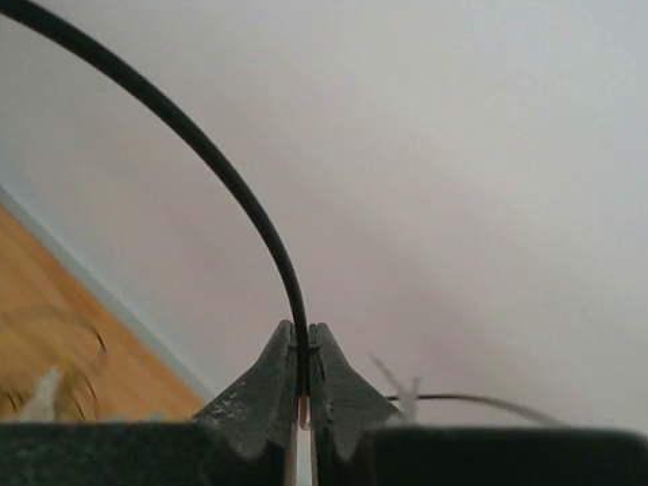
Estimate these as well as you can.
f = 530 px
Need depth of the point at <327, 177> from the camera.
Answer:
Its depth is about 45.3 centimeters.
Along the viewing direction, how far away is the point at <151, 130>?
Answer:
Approximately 53.8 centimeters.
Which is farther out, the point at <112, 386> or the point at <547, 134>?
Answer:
It would be the point at <112, 386>.
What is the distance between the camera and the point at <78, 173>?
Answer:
I'd say 62.2 centimeters.
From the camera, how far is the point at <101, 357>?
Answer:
59.4 centimeters or so.
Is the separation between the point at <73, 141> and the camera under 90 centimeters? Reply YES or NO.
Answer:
YES
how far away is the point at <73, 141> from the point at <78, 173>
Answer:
The distance is about 3.9 centimeters.
